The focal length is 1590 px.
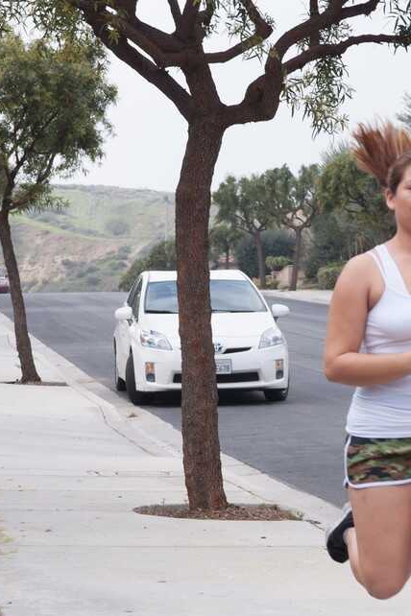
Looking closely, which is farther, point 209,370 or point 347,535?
point 209,370

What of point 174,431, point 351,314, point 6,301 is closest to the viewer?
point 351,314

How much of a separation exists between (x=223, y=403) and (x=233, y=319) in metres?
1.08

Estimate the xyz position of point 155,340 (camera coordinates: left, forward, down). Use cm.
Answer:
(61, 1930, 39)

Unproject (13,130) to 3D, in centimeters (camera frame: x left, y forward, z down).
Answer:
(276, 2314, -255)

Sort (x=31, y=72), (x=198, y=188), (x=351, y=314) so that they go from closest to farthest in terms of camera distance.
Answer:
(x=351, y=314) < (x=198, y=188) < (x=31, y=72)

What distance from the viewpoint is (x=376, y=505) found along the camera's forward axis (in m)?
5.10

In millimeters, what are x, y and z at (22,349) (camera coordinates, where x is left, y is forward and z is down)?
(2535, 22099, 580)

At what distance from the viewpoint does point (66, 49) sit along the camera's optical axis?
11.6 meters

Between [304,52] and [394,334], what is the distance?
580 cm

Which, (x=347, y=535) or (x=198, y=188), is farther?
(x=198, y=188)

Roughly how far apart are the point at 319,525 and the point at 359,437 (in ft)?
16.5

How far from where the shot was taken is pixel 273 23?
36.4 ft

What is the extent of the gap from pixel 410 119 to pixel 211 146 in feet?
183

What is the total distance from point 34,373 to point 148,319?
304cm

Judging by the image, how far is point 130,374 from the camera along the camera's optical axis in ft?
65.9

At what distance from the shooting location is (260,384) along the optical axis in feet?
62.4

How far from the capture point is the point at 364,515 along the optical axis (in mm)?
5135

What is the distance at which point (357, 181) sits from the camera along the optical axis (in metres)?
57.0

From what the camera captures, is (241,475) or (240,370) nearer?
(241,475)

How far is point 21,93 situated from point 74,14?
38.6 ft

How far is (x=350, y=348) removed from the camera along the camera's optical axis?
5.08m

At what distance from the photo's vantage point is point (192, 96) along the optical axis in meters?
10.6
